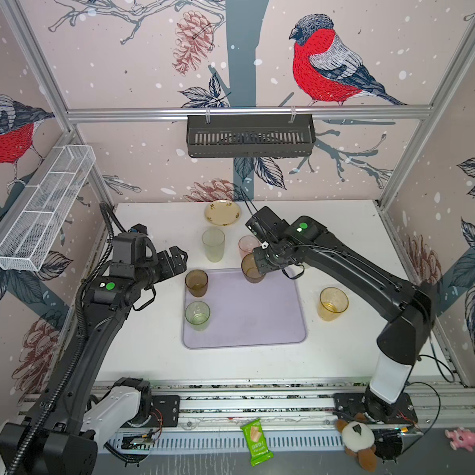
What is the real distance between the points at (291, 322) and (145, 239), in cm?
54.3
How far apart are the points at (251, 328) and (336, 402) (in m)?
0.292
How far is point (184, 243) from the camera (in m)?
1.095
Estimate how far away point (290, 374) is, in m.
0.816
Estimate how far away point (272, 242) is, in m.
0.615
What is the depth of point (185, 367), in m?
0.842
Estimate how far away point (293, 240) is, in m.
0.544
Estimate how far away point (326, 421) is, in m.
0.728
